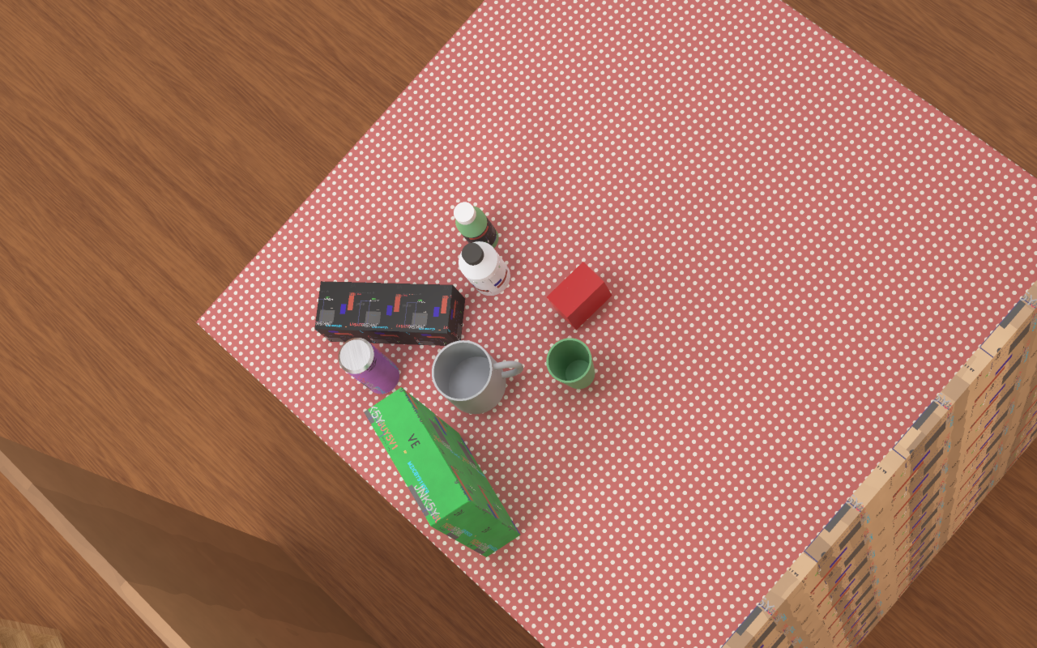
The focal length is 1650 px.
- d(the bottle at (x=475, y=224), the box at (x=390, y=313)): 0.2 metres
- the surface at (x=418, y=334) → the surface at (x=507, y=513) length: 0.3 metres
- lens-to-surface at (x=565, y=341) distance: 2.3 metres
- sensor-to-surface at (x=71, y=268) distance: 3.7 metres
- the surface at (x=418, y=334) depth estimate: 2.4 metres
